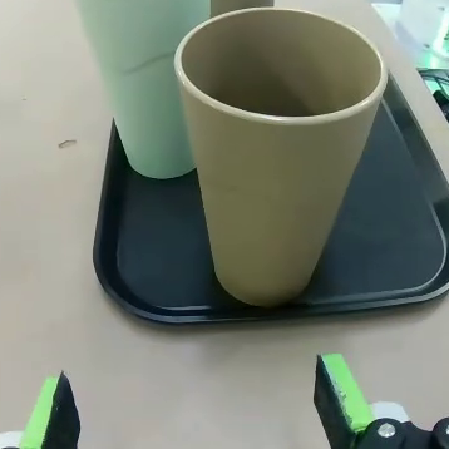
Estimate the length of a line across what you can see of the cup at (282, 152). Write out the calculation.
True span ≈ 7.2 cm
Opposite edges: (199, 169), (367, 136)
Apparent span = √((367 − 199)² + (169 − 136)²) = 171 px
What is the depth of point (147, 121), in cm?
29.5
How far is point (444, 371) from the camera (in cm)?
23.3
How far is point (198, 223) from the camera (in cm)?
32.0
